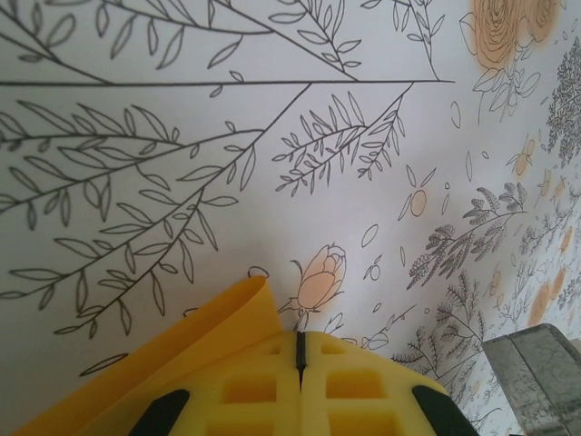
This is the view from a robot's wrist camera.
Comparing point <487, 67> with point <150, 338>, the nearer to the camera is point <150, 338>.
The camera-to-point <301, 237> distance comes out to 8.8 cm.
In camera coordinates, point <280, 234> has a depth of 8.3 cm.
